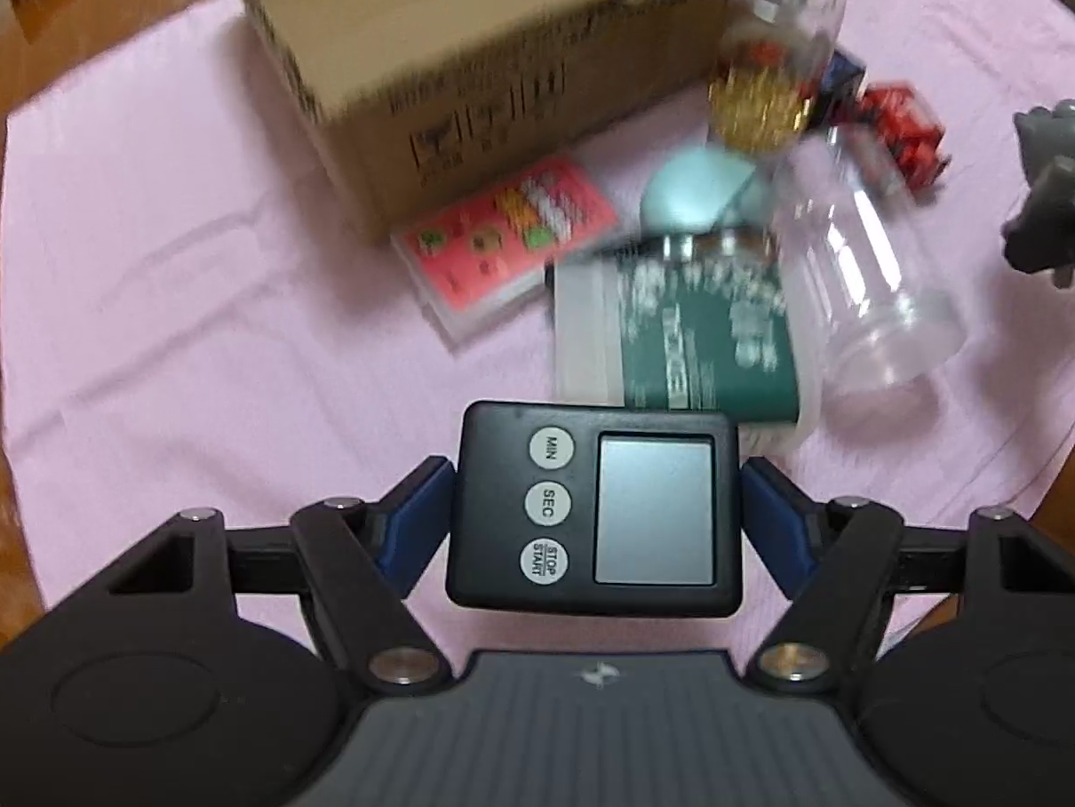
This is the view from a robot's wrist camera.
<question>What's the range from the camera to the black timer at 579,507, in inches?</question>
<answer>roughly 5.5 in</answer>
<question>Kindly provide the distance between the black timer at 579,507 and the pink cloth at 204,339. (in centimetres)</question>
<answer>roughly 18.8 cm</answer>
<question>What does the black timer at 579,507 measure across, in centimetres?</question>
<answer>roughly 6.3 cm</answer>
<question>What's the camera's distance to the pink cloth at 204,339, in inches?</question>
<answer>roughly 9.3 in</answer>
